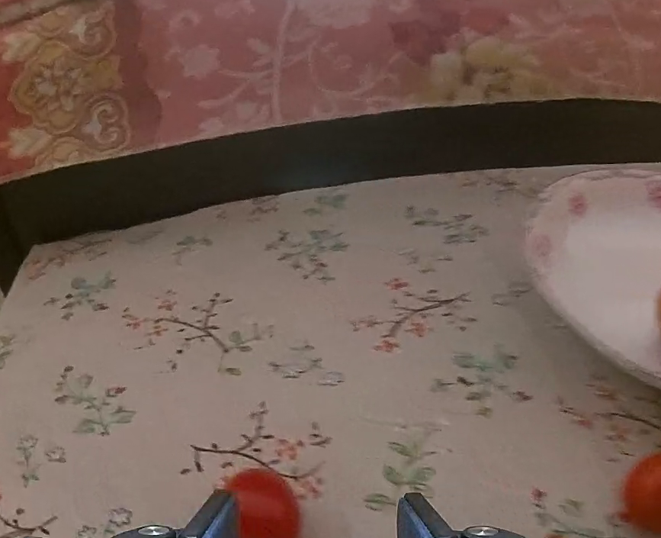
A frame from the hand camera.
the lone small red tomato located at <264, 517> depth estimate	165mm
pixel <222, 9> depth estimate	321mm
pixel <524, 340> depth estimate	253mm
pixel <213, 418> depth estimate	228mm
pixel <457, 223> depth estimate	332mm
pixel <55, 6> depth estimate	310mm
